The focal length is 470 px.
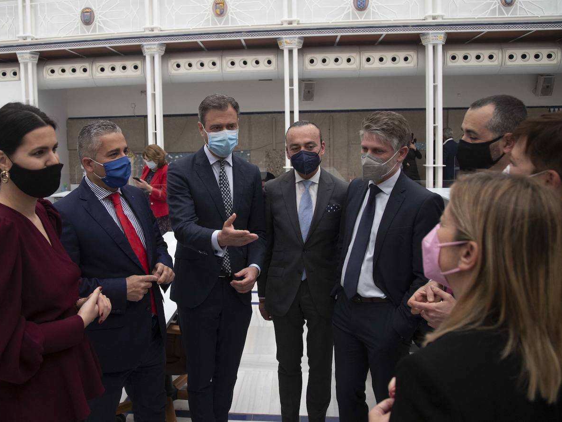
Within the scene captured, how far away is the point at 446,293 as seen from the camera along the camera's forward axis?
2.15 meters

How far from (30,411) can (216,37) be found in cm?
960

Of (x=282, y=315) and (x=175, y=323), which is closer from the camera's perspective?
(x=282, y=315)

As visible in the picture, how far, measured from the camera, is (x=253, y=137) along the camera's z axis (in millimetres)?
13410

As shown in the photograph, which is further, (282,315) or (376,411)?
(282,315)

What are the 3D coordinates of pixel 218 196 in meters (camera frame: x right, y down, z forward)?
(-0.38, -0.09, 2.87)

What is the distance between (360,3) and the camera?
32.7 feet

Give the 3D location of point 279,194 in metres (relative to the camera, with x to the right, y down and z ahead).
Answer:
(-0.01, -0.11, 3.06)

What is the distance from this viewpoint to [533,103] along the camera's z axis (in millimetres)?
12896

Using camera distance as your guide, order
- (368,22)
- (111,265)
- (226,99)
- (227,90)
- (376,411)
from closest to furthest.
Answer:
(376,411)
(111,265)
(226,99)
(368,22)
(227,90)

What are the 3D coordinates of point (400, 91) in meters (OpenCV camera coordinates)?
(3.26, -3.27, 13.03)

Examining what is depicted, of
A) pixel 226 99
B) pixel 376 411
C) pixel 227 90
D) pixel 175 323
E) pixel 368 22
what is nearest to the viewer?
pixel 376 411

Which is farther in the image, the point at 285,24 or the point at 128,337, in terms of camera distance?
the point at 285,24

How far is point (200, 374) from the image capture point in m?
2.81

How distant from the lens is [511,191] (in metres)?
1.10

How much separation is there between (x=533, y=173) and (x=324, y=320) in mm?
1646

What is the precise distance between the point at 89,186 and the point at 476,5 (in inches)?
392

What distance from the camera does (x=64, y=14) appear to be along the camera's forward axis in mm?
10866

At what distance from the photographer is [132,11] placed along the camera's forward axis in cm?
1061

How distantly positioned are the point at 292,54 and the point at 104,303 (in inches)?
379

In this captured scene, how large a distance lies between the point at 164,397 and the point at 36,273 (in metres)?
1.25

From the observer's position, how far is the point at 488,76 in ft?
42.5

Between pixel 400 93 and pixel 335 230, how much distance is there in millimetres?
10991
